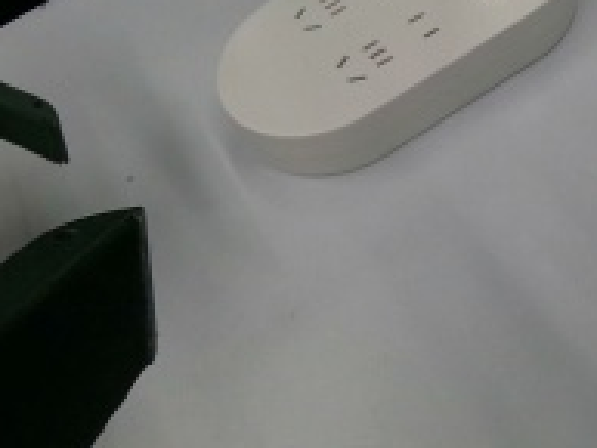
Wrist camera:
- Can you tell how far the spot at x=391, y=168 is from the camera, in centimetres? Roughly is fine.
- around 29 centimetres
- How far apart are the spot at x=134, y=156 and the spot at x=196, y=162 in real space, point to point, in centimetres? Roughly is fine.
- around 4 centimetres
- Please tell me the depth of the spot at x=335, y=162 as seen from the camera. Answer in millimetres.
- around 290 millimetres
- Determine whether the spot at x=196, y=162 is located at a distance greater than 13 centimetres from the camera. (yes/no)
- yes
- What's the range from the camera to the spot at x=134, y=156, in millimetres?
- around 351 millimetres
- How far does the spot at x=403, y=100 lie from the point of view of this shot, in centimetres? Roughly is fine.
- around 27 centimetres
